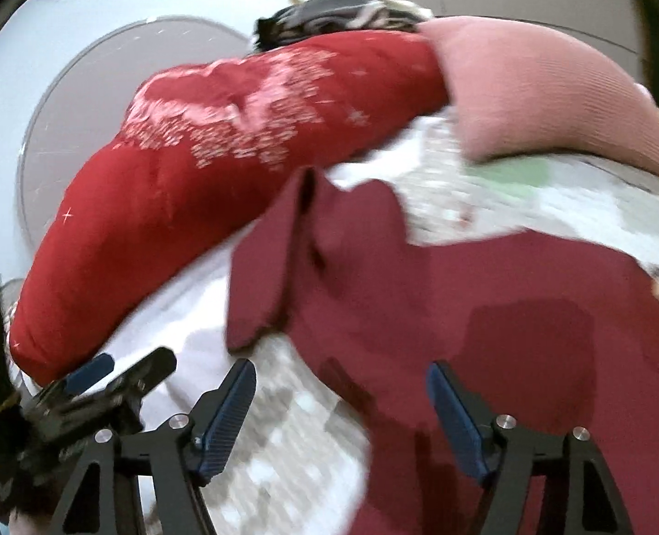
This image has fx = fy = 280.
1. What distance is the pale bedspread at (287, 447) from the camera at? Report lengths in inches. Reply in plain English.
The z-distance from the camera to the pale bedspread at (287, 447) is 5.7 in.
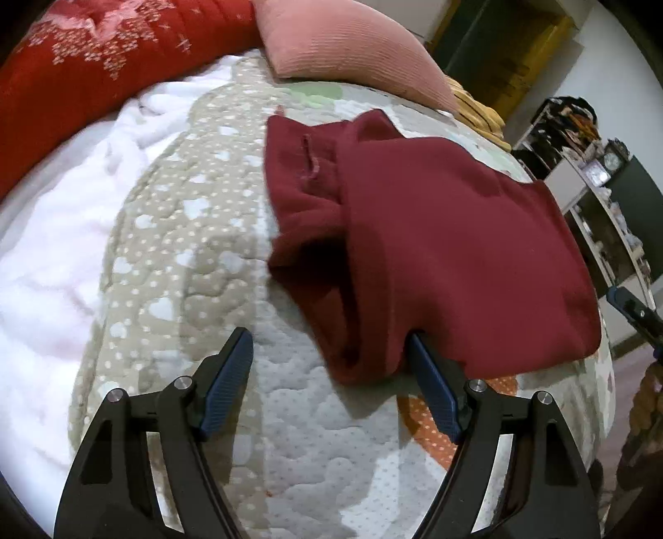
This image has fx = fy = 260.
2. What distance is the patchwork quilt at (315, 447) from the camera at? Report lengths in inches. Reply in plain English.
The z-distance from the camera to the patchwork quilt at (315, 447) is 3.7 in.
